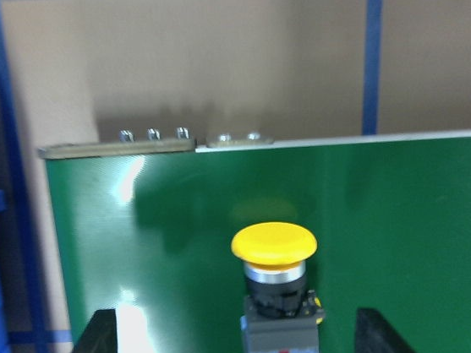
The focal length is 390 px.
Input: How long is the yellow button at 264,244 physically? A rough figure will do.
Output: Roughly 42 mm.
